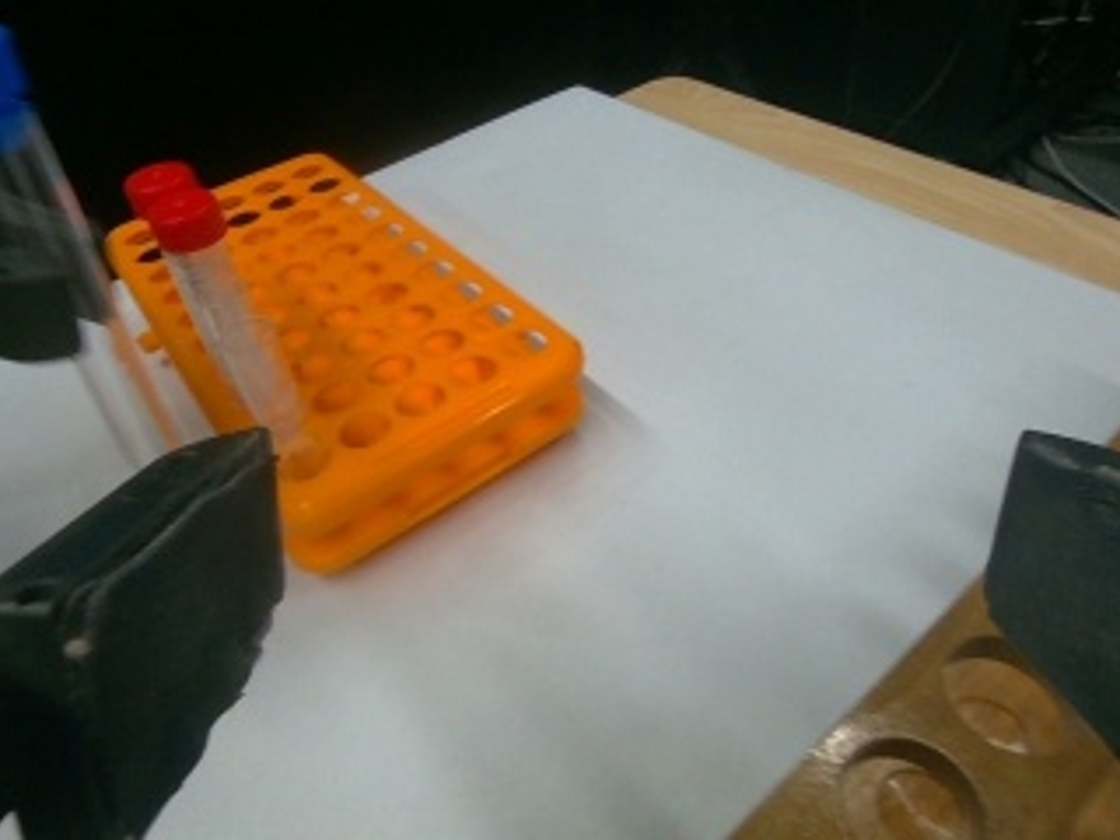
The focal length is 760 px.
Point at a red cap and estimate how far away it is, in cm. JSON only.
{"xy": [187, 218], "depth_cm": 22.0}
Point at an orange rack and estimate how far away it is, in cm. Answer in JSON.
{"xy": [435, 365], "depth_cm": 28.0}
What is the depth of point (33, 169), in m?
0.154
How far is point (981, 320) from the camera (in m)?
0.338
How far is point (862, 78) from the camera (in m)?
1.426
